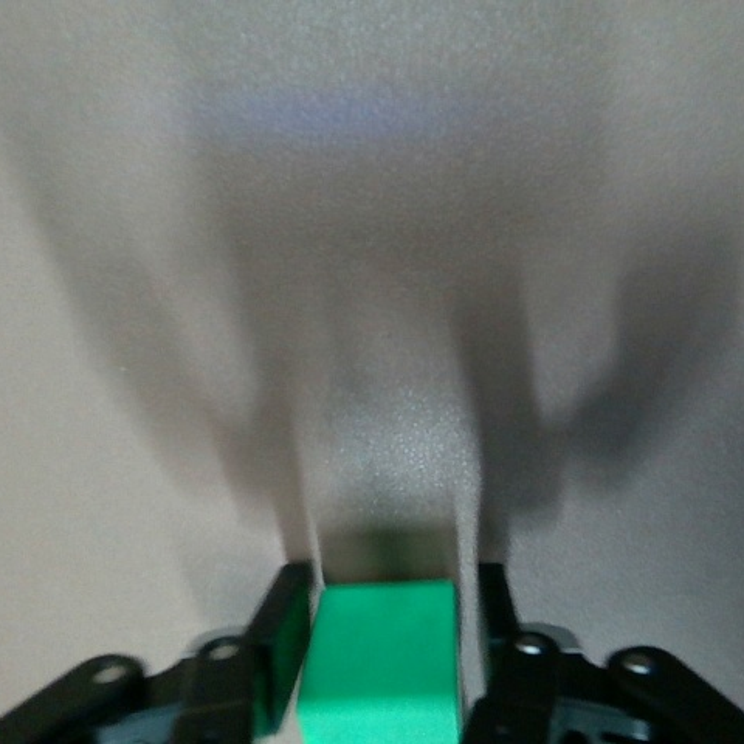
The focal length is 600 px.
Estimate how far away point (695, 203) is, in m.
0.117
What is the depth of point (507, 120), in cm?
11.1
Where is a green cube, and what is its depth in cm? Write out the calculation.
Pixel: (382, 667)
Edges: (306, 662), (456, 662)
Apparent size = 456 - 306 = 150 px
True size ≈ 3.3 cm
Depth = focal length × true size / apparent size = 600 × 3.3 / 150 = 13.2 cm
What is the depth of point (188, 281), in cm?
12.5
